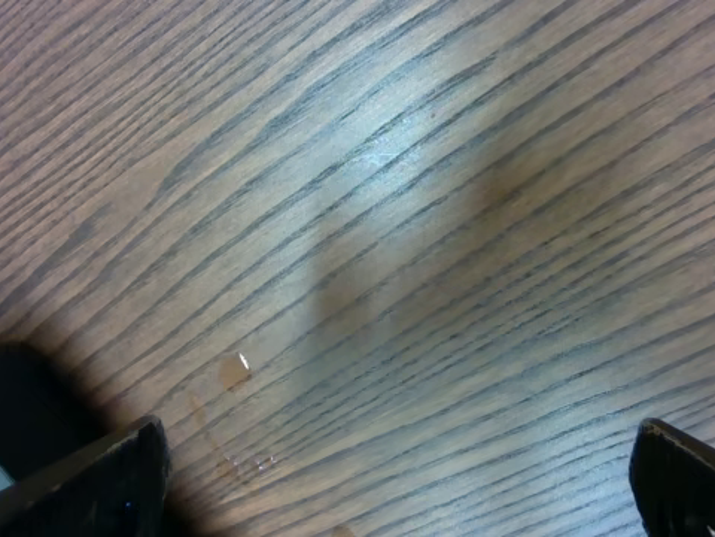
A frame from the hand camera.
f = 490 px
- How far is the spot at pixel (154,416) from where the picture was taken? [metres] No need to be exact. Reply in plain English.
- In this image, the depth of the spot at pixel (154,416) is roughly 0.20 metres.
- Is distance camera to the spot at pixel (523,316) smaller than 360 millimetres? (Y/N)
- Y
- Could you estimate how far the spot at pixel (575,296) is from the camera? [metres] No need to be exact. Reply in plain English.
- Along the camera's viewing axis, the spot at pixel (575,296) is 0.16 metres out.
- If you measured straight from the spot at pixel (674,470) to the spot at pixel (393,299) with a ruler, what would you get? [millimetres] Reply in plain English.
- Taking depth into account, the spot at pixel (674,470) and the spot at pixel (393,299) are 103 millimetres apart.
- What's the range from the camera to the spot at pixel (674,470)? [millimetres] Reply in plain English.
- The distance between the lens and the spot at pixel (674,470) is 77 millimetres.
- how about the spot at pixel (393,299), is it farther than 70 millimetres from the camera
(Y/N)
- Y
